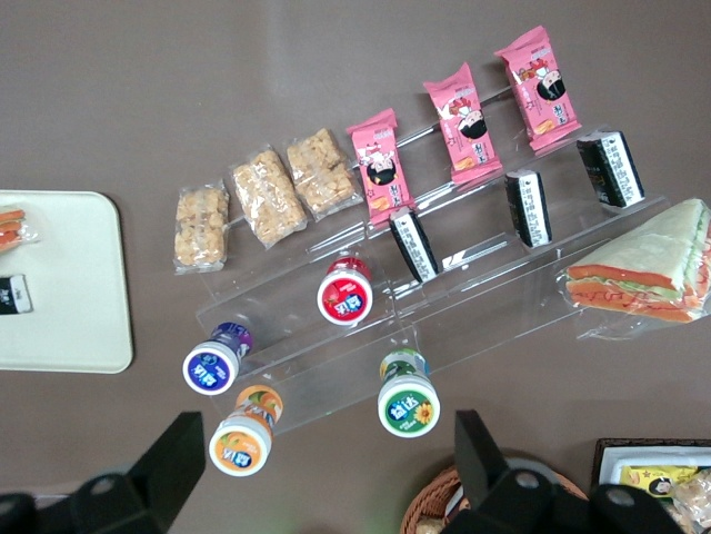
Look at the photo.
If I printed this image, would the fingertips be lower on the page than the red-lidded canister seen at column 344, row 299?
Yes.
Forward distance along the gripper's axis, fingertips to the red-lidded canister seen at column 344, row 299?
~27.1 cm.
